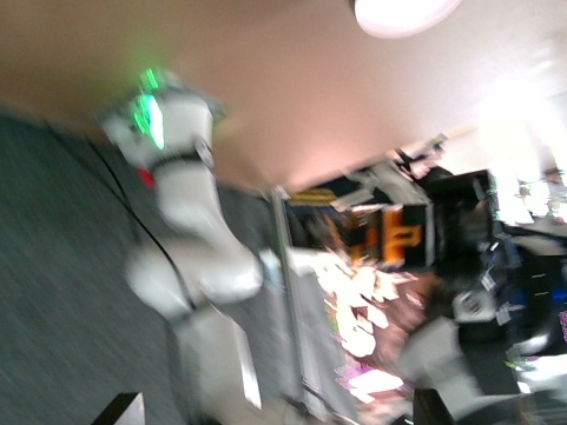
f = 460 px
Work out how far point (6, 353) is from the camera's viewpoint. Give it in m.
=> 0.759 meters
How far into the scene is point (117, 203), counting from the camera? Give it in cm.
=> 105.3 centimeters
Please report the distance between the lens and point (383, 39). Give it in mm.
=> 876 millimeters
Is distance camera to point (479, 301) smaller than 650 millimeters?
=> yes
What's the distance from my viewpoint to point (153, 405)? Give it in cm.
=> 97.2 centimeters
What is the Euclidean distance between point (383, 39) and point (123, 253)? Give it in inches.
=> 27.8 inches
